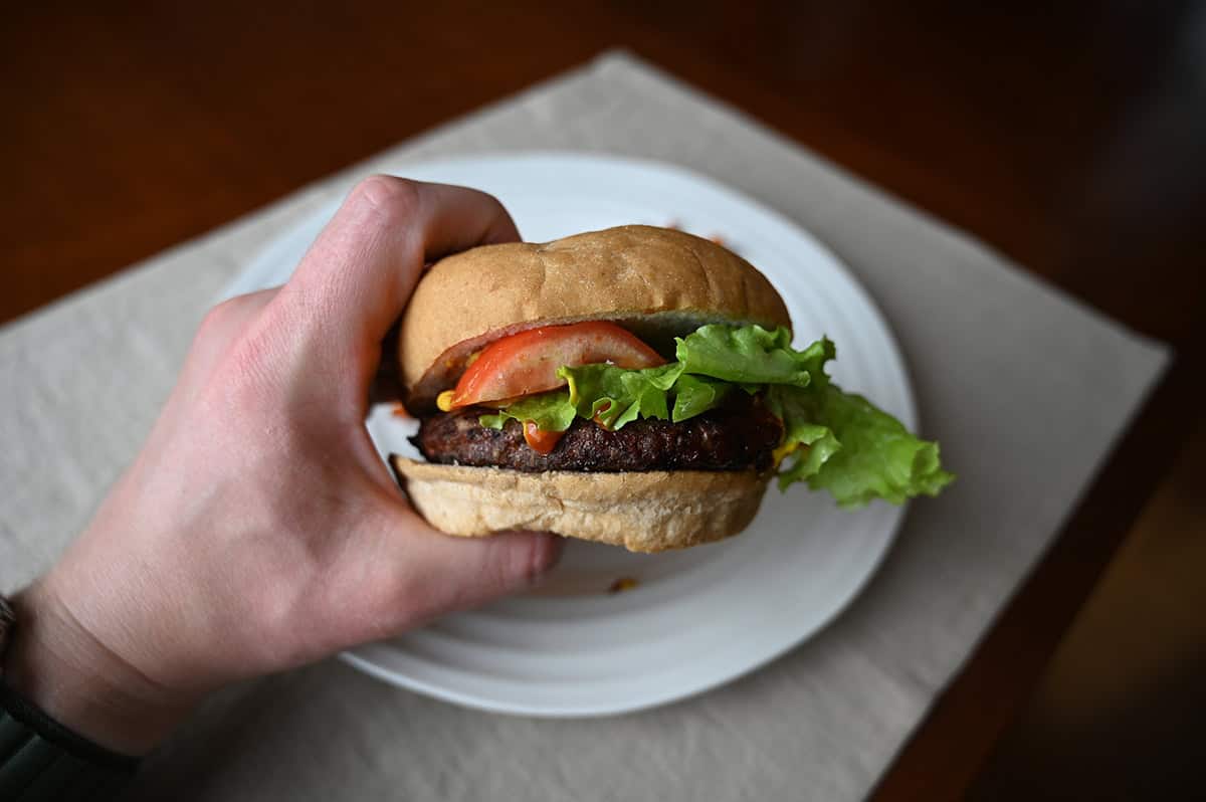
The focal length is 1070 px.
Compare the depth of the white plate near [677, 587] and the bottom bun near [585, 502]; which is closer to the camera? the bottom bun
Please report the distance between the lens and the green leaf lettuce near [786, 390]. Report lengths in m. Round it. roughly 0.32 m
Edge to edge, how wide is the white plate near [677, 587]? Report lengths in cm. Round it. roughly 24 cm
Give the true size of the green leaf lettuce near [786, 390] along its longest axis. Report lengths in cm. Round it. roughly 14 cm
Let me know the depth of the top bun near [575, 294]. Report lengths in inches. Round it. roughly 11 in
